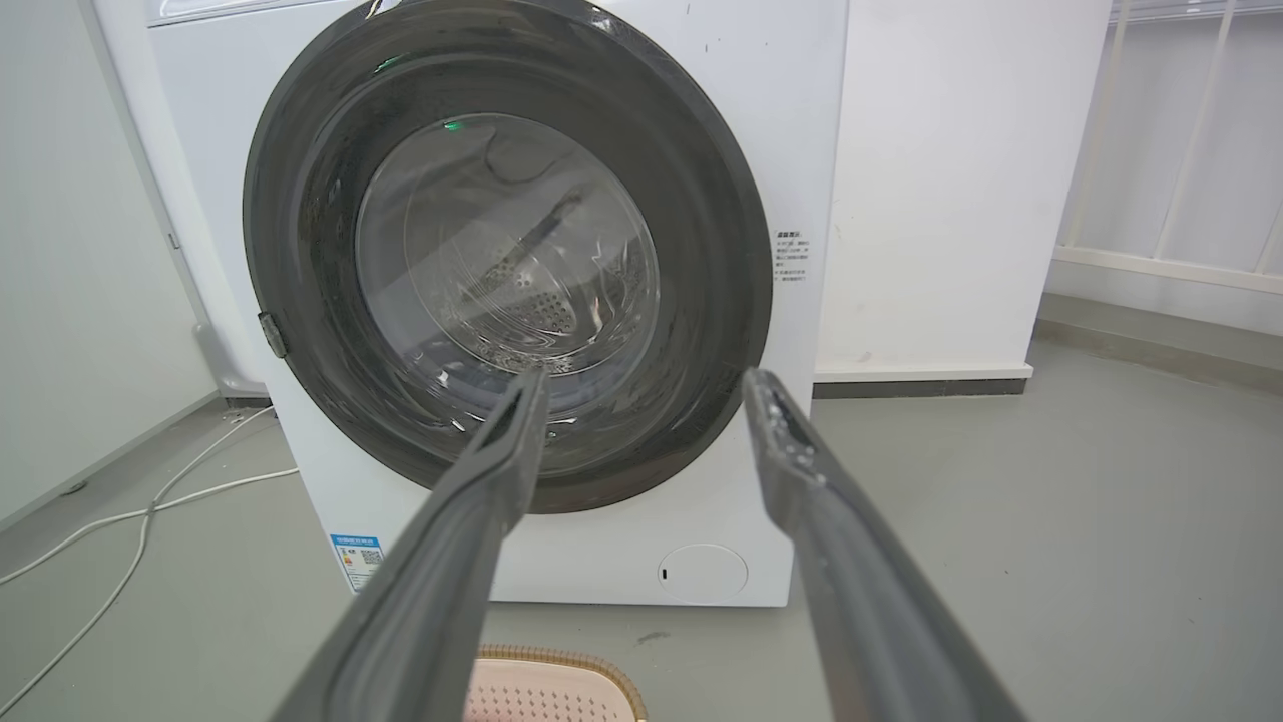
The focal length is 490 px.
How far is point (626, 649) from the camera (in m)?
0.647
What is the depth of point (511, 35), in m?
0.367
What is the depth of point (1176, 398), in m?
1.080
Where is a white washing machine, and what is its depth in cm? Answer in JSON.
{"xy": [514, 178], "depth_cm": 46.1}
